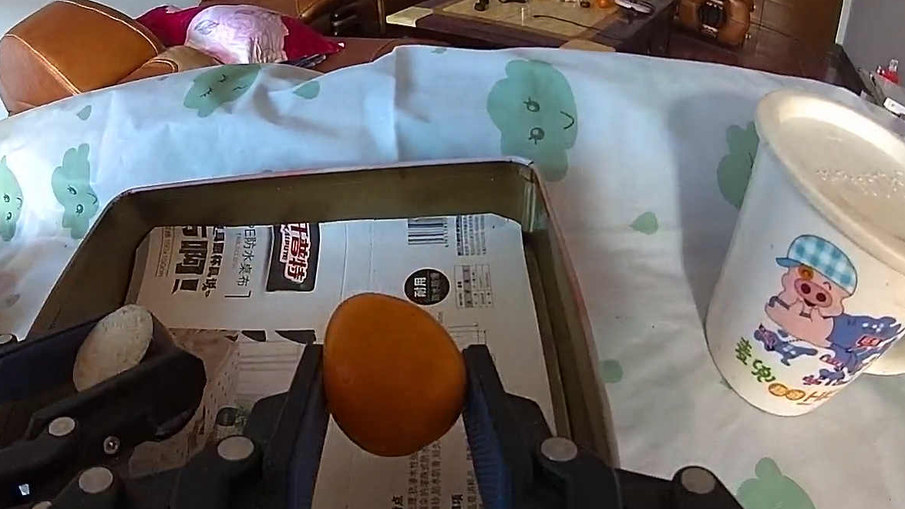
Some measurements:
### With zero at the image's left edge, would a horizontal ruler reading at the white cartoon mug exceed one at the orange at pixel x=392, y=368?
yes

### If a cursor moved straight across the picture from left to right, would it pass the orange at pixel x=392, y=368 before the white cartoon mug?
yes

